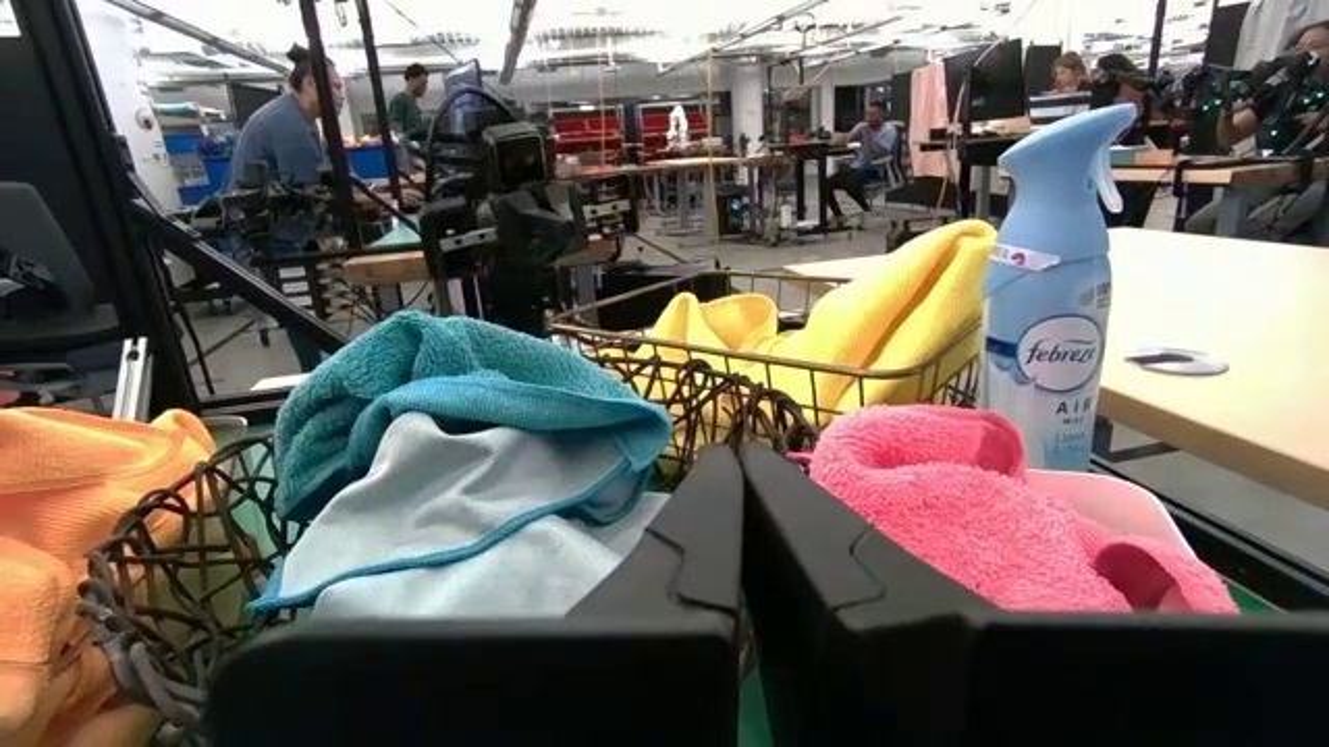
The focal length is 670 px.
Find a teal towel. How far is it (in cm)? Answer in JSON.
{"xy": [459, 370], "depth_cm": 33.8}
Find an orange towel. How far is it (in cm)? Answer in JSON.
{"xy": [86, 463], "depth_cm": 30.5}
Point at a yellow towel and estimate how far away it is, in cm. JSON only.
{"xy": [883, 322], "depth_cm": 42.1}
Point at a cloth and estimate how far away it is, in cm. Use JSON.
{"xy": [491, 519], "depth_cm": 29.4}
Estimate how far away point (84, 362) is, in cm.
272.1
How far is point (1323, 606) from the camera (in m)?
0.322
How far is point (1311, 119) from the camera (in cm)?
307.9
